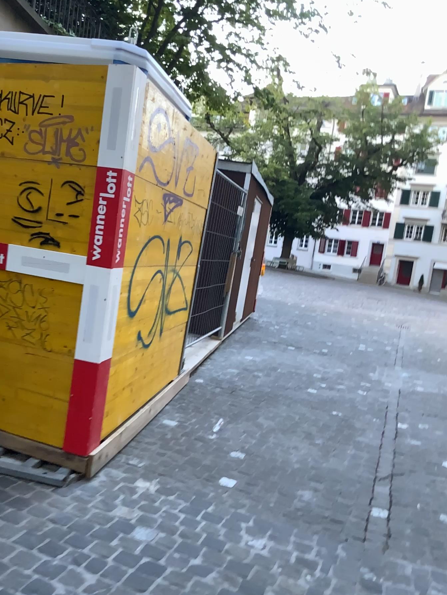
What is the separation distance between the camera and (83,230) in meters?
2.73

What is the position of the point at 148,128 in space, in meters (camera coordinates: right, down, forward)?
(-0.42, -0.96, 2.99)

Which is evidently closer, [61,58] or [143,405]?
[61,58]

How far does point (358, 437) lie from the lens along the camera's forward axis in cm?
431

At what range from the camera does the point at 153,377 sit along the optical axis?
156 inches

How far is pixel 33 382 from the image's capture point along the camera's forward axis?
290cm

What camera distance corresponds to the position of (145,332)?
3.59m

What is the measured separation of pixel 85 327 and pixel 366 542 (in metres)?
1.78

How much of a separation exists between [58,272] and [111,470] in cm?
114

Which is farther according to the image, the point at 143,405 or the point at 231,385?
the point at 231,385

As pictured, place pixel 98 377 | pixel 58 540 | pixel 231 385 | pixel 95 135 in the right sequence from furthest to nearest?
1. pixel 231 385
2. pixel 98 377
3. pixel 95 135
4. pixel 58 540

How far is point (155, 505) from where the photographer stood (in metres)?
2.70

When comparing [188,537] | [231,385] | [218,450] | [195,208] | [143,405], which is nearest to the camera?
[188,537]

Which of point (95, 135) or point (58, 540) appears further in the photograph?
point (95, 135)

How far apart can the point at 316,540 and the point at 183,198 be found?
2447 mm

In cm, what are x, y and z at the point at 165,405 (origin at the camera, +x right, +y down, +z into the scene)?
(-46, 86, 423)

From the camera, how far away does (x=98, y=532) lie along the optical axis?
233 cm

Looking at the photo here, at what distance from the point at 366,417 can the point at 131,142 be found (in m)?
3.34

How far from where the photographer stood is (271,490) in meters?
3.16

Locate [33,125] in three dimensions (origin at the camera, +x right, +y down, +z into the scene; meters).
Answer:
(-1.02, -0.92, 2.84)

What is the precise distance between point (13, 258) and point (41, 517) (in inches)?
52.6

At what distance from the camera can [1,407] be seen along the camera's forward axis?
301cm

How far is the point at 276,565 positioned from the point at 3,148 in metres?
2.53
